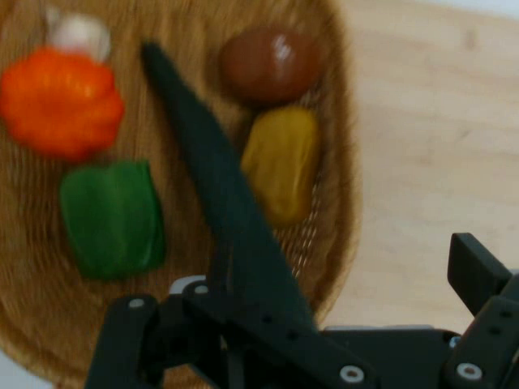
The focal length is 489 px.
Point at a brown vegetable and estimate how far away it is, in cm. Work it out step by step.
Position in the image: (269, 64)
Endpoints: (219, 69), (324, 63)
Size in pixels = sqrt((324 - 219)^2 + (69 - 63)^2) = 105 px
Real size: about 8.1 cm
Depth = focal length * real size / size in pixels = 489 * 8.1 / 105 = 37.7 cm
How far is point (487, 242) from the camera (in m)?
0.402
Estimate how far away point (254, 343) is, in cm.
11.2
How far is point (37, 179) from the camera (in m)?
0.369
